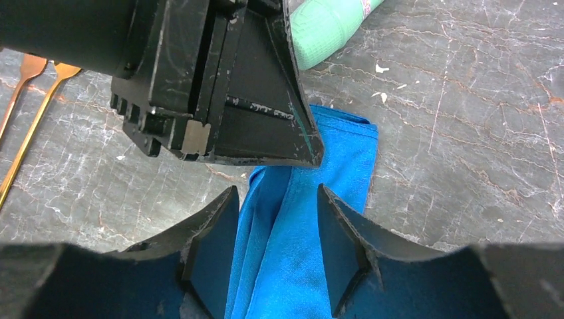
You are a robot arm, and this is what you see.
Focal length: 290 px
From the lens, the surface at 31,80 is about 26 centimeters away.
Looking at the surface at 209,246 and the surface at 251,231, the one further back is the surface at 251,231.
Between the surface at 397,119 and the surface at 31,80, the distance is 32 centimeters.
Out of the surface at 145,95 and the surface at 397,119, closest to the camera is the surface at 145,95.
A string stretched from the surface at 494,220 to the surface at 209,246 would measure 21 centimeters.
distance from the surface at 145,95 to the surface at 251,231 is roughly 14 centimeters
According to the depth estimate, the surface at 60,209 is 23 centimeters from the camera.
